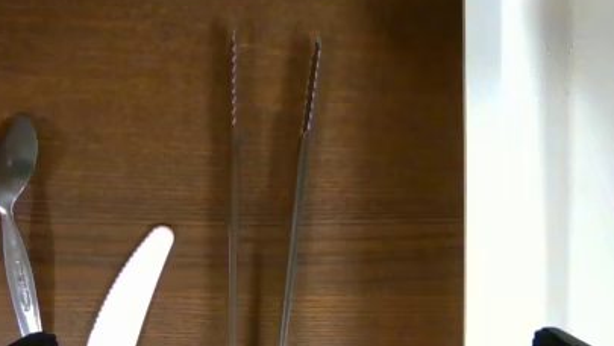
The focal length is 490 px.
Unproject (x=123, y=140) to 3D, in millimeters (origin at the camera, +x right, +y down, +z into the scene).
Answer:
(-90, -16, 239)

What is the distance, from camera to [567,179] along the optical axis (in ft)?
0.848

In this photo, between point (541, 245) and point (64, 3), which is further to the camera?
point (541, 245)

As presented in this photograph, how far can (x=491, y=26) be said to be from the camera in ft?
0.680

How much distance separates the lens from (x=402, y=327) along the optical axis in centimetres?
25.0

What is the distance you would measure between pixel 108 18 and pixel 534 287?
0.256 m

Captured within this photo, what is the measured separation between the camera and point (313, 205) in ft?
0.812

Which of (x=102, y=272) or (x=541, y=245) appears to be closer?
(x=102, y=272)

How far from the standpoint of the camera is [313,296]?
24.6cm

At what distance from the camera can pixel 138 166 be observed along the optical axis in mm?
239

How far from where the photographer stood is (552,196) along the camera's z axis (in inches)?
10.20

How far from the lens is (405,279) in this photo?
0.824ft

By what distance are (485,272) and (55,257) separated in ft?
0.647

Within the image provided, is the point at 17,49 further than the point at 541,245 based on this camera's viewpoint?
No

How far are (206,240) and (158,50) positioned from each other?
0.096 metres

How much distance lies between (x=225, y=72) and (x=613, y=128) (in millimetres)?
189

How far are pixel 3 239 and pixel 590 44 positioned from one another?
0.303 meters

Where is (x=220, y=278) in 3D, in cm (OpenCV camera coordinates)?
(-4.3, 5.2, 24.1)

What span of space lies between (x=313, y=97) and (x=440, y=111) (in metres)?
0.067

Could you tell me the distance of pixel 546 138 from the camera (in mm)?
260

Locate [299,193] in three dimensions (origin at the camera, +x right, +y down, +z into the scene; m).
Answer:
(-0.004, 0.010, 0.246)
